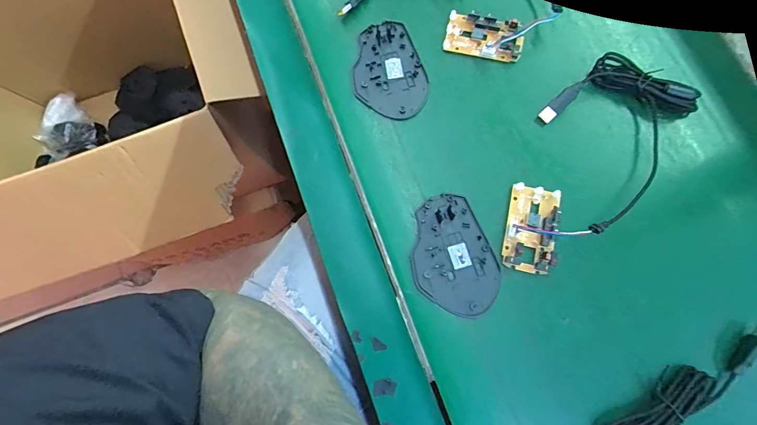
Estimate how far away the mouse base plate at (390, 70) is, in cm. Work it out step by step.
Opposite edges: (391, 21), (391, 119)
Real span ≈ 10.2 cm
Span in pixels = 119 - 21 = 98 px
Focal length ≈ 380 px
Distance = focal length * real span / span in pixels = 380 * 10.2 / 98 = 39.6 cm
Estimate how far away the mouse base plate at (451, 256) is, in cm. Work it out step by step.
Opposite edges: (424, 201), (480, 314)
Real span ≈ 11.5 cm
Span in pixels = sqrt((480 - 424)^2 + (314 - 201)^2) = 126 px
Distance = focal length * real span / span in pixels = 380 * 11.5 / 126 = 34.7 cm
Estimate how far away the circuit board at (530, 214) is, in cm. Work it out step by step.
Opposite edges: (539, 186), (526, 272)
Real span ≈ 7.9 cm
Span in pixels = sqrt((539 - 526)^2 + (272 - 186)^2) = 87 px
Distance = focal length * real span / span in pixels = 380 * 7.9 / 87 = 34.5 cm
